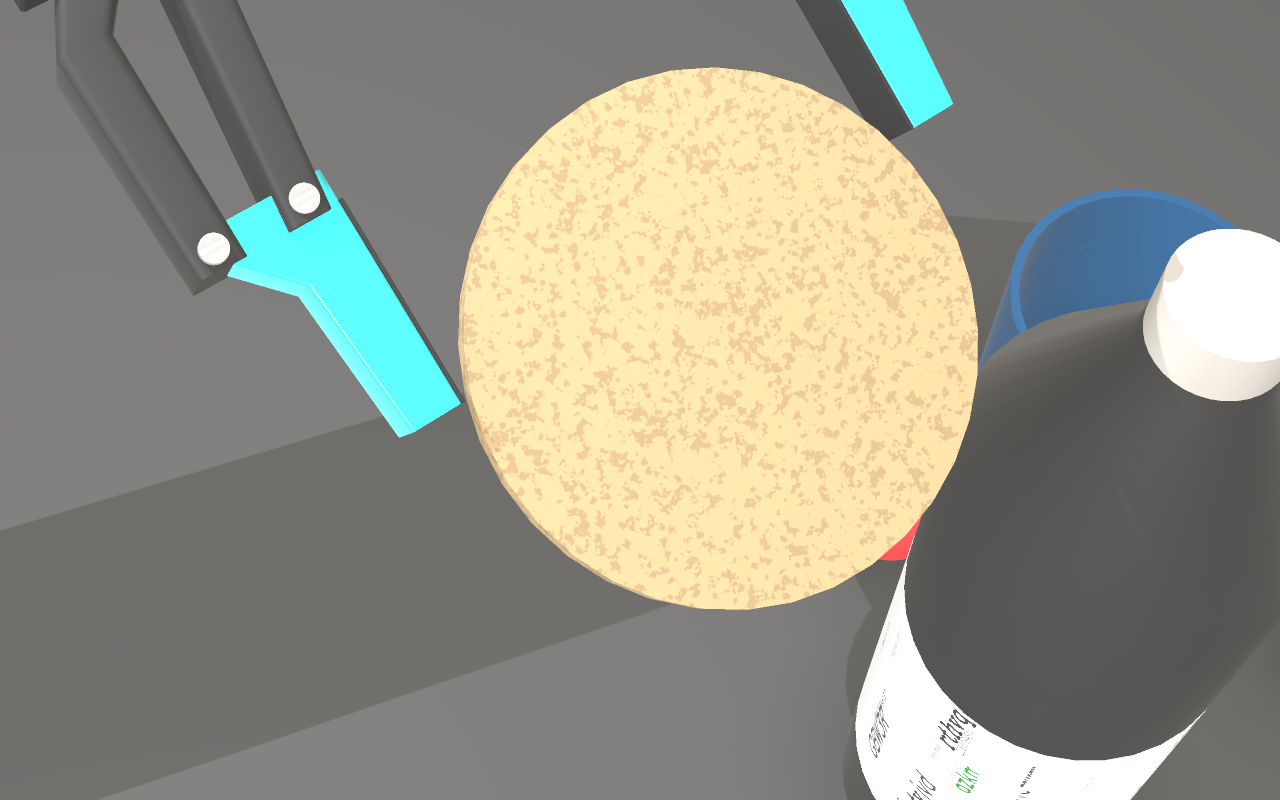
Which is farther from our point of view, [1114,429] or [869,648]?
[869,648]

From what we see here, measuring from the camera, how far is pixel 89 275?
0.728m

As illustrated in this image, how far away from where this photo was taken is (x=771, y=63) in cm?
78.0

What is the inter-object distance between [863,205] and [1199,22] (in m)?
0.537

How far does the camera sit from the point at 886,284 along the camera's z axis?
1.015 feet

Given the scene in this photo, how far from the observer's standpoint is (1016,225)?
744mm

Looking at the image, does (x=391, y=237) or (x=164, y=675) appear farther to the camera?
(x=391, y=237)

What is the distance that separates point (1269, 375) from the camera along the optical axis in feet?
1.197

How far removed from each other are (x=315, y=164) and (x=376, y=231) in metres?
0.041

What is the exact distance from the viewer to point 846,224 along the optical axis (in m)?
0.308

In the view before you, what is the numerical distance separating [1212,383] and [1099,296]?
0.330 meters

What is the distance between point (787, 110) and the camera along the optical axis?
307 millimetres

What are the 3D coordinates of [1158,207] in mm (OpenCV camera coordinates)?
(174, -65, 637)

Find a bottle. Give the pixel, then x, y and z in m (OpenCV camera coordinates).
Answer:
(1089, 548), at (0.096, 0.032, 0.404)

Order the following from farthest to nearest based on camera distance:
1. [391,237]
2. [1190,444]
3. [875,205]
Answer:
[391,237] > [1190,444] > [875,205]

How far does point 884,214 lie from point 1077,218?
34.7cm

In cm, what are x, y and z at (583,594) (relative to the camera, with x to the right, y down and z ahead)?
(-2.0, 6.9, 66.8)

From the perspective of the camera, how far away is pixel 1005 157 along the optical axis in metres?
0.759
